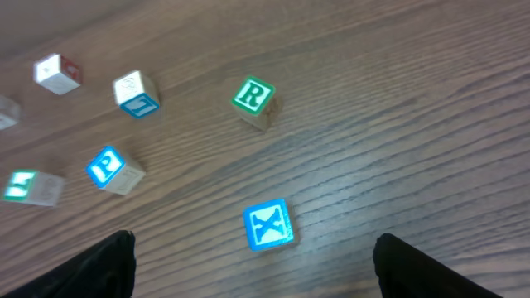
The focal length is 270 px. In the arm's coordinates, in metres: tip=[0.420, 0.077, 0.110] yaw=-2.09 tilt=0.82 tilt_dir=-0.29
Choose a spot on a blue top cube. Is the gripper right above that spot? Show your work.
Blue top cube: pixel (108, 164)
Where the gripper would land: (298, 247)
Offset right in the picture: about -0.160 m
Offset up in the picture: about 0.066 m
Picture right, in the arm's axes = (cos(yaw), sin(yaw)) = (cos(-2.09), sin(-2.09)) = (-0.496, -0.868)
Picture up, in the arm's axes = (-sin(yaw), cos(yaw)) = (0.868, -0.496)
Move = offset right * picture right + offset up * picture up = -0.160 * (-0.496, -0.868) + 0.066 * (0.868, -0.496) = (0.137, 0.106) m
Goal = tip + move = (0.420, 0.077) + (0.137, 0.106) = (0.557, 0.183) m
Length of the move = sqrt(0.137^2 + 0.106^2) = 0.173 m
Lined up (within 0.02 m)? 0.173 >= 0.02, so no
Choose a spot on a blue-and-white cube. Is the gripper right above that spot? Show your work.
Blue-and-white cube: pixel (266, 216)
Where the gripper would land: (298, 247)
Offset right in the picture: about -0.019 m
Offset up in the picture: about 0.020 m
Picture right, in the arm's axes = (cos(yaw), sin(yaw)) = (cos(-2.09), sin(-2.09)) = (-0.496, -0.868)
Picture up, in the arm's axes = (-sin(yaw), cos(yaw)) = (0.868, -0.496)
Move = offset right * picture right + offset up * picture up = -0.019 * (-0.496, -0.868) + 0.020 * (0.868, -0.496) = (0.027, 0.007) m
Goal = tip + move = (0.420, 0.077) + (0.027, 0.007) = (0.447, 0.084) m
Length of the move = sqrt(0.027^2 + 0.007^2) = 0.028 m
Lined up (within 0.02 m)? 0.028 >= 0.02, so no
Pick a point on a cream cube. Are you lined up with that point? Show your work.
Cream cube: pixel (58, 74)
Where the gripper would land: (298, 247)
Offset right in the picture: about -0.258 m
Offset up in the picture: about 0.179 m
Picture right, in the arm's axes = (cos(yaw), sin(yaw)) = (cos(-2.09), sin(-2.09)) = (-0.496, -0.868)
Picture up, in the arm's axes = (-sin(yaw), cos(yaw)) = (0.868, -0.496)
Move = offset right * picture right + offset up * picture up = -0.258 * (-0.496, -0.868) + 0.179 * (0.868, -0.496) = (0.283, 0.135) m
Goal = tip + move = (0.420, 0.077) + (0.283, 0.135) = (0.703, 0.212) m
Length of the move = sqrt(0.283^2 + 0.135^2) = 0.314 m
Lined up (within 0.02 m)? 0.314 >= 0.02, so no
